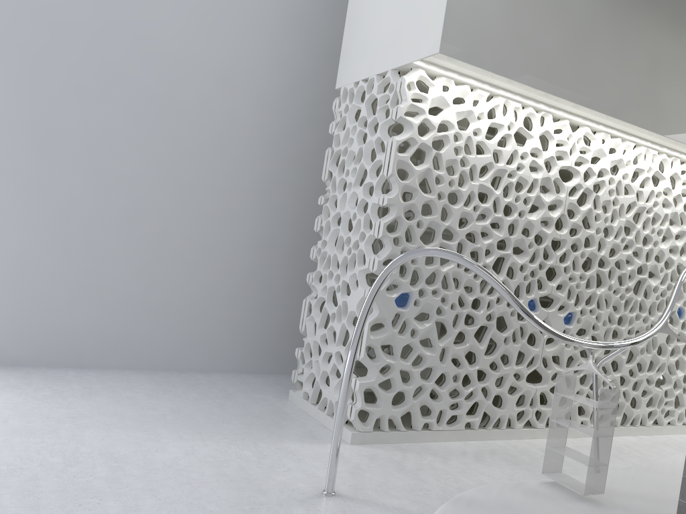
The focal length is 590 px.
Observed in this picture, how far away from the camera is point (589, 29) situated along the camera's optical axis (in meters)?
5.15

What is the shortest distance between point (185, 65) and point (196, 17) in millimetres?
511

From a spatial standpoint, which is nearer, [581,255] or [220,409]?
[220,409]

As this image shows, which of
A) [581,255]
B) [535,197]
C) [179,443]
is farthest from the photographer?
[581,255]

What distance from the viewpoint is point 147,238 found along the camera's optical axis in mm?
6110

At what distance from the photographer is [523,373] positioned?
569 cm

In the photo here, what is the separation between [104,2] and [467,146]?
375 centimetres

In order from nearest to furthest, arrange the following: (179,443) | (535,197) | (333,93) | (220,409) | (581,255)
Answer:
1. (179,443)
2. (220,409)
3. (535,197)
4. (581,255)
5. (333,93)

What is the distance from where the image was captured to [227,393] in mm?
5770

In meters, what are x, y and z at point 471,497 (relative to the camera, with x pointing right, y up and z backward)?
(0.80, -1.49, -3.69)

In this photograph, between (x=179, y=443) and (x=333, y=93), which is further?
(x=333, y=93)

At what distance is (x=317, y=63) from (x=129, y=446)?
15.3 ft

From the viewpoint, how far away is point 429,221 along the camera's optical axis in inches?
197

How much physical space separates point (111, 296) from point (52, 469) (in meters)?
2.68

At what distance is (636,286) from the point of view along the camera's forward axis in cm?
653

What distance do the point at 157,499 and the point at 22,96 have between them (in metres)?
4.04

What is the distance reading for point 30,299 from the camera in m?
5.64

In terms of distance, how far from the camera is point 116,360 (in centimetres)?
606

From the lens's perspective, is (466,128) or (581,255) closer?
(466,128)

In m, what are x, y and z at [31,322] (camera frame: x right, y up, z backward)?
(-2.97, -0.62, -5.66)

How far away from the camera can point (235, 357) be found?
6670 mm

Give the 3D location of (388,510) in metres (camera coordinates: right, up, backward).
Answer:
(0.28, -1.57, -3.66)

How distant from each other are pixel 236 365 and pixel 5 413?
8.77ft
